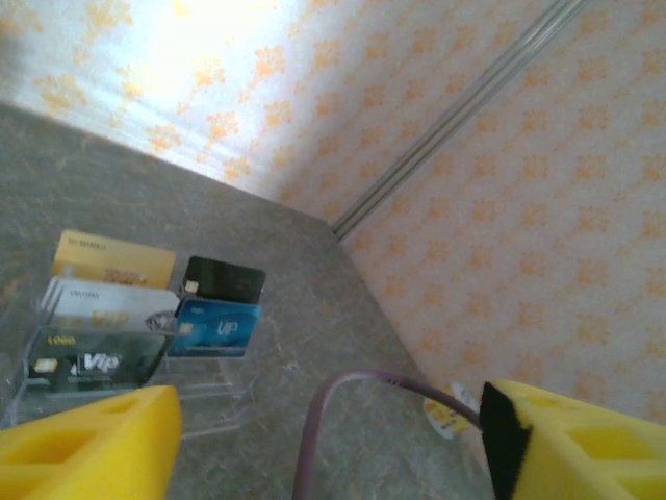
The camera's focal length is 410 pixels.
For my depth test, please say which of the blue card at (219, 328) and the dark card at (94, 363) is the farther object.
blue card

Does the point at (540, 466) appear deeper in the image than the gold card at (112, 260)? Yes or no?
No

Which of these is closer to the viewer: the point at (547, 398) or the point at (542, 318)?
point at (547, 398)

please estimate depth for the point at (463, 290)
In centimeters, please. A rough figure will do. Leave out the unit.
81

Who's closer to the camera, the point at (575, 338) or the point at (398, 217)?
point at (575, 338)

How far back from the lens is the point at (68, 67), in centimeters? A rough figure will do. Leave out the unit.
49

